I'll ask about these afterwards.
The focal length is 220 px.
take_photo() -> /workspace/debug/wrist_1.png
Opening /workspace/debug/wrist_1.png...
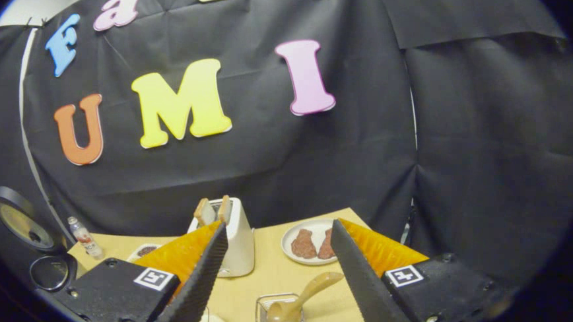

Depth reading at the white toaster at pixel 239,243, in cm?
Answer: 44.0 cm
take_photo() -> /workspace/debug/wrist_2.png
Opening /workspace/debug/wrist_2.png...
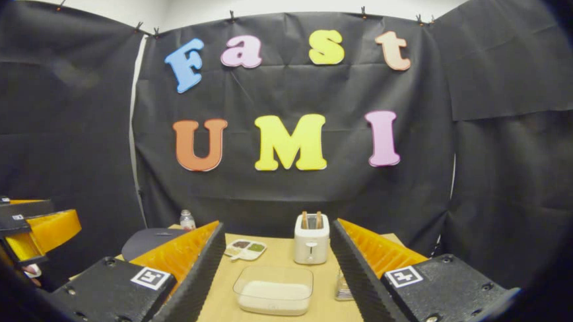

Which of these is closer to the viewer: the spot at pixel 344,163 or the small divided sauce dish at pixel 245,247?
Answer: the small divided sauce dish at pixel 245,247
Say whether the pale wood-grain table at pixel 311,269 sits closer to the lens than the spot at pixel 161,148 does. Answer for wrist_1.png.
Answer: yep
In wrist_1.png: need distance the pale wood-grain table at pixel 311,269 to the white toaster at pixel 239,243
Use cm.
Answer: 19.2 cm
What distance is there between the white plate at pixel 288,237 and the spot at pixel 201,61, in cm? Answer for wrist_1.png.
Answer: 74.6 cm
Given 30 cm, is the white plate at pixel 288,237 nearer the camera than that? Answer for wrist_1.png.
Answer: nope
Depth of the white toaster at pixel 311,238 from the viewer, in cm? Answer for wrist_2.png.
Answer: 70.0 cm
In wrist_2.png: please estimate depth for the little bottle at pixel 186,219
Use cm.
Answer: 80.3 cm
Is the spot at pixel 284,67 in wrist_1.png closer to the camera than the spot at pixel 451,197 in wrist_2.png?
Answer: yep
